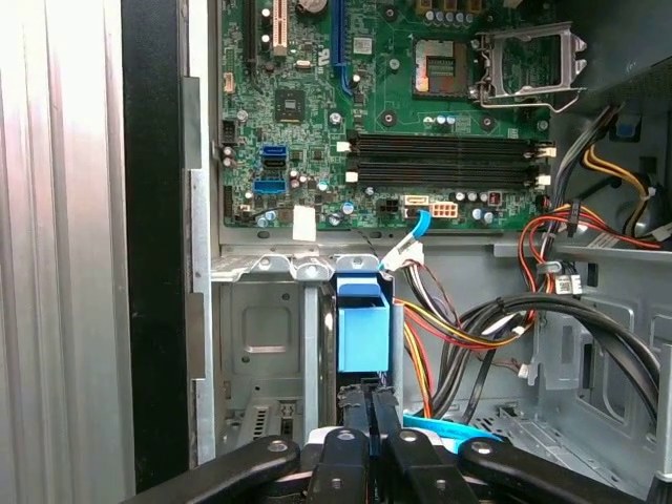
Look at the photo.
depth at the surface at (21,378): 31.2 cm
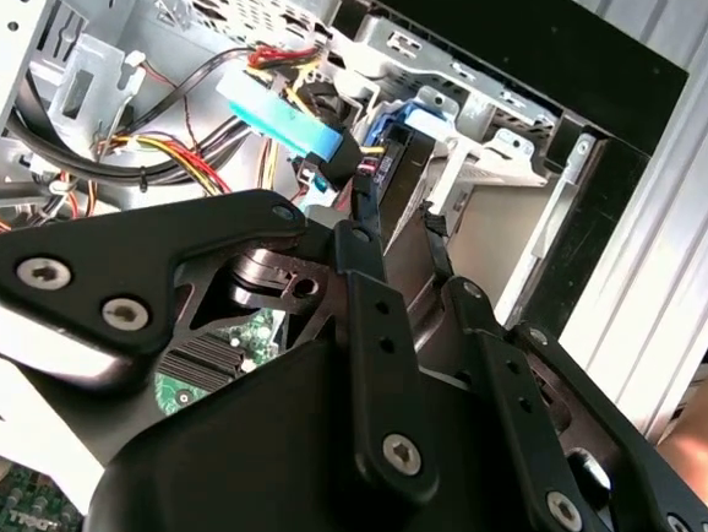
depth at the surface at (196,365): 33.2 cm
